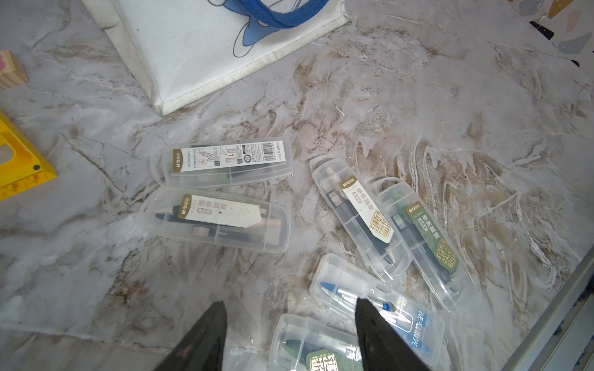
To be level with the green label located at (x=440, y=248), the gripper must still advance 10.5 cm.
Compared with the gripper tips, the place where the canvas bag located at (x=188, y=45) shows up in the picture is higher.
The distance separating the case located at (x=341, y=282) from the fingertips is 11.1 cm.
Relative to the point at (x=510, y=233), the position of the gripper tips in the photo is lower.
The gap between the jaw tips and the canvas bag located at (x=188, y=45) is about 24.3 cm.
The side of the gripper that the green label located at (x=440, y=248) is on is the right.
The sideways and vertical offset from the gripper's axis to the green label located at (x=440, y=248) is 15.1 cm right and 5.6 cm down.
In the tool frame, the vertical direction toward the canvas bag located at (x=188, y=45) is up.
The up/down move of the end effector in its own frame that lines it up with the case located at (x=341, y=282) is 6.9 cm down.
